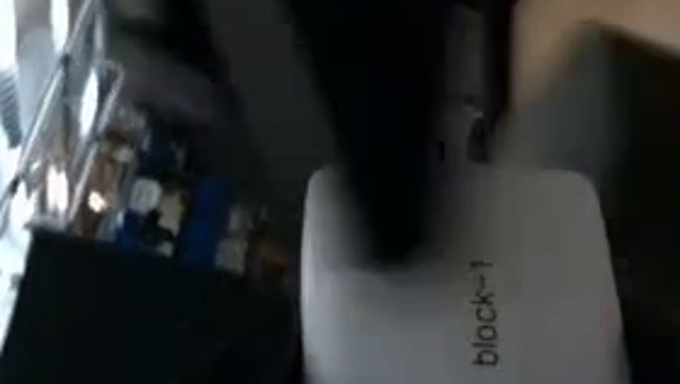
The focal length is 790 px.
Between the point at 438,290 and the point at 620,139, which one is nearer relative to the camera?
the point at 438,290

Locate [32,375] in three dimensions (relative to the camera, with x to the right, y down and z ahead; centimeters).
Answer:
(-120.3, 72.0, 312.4)

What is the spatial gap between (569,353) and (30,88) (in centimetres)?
528.3

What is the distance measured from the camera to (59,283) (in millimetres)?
3313

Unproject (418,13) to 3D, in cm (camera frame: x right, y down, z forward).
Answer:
(0.9, -1.9, 8.5)

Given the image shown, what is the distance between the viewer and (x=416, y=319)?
3.39 inches

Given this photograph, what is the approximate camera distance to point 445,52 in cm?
8.6

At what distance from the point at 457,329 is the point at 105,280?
3.448 metres

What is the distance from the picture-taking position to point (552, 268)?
91 mm

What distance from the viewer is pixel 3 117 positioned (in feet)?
16.217

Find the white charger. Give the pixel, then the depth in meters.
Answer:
(469, 358), 0.084 meters

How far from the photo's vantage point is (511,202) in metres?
0.096

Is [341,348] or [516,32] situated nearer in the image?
[341,348]

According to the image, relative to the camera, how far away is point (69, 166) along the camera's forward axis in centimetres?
512.3

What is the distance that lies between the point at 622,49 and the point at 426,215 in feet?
0.302

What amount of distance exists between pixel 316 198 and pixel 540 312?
0.029 meters

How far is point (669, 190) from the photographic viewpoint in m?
0.152

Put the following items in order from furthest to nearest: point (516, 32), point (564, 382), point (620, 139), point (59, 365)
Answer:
point (59, 365) > point (516, 32) > point (620, 139) > point (564, 382)
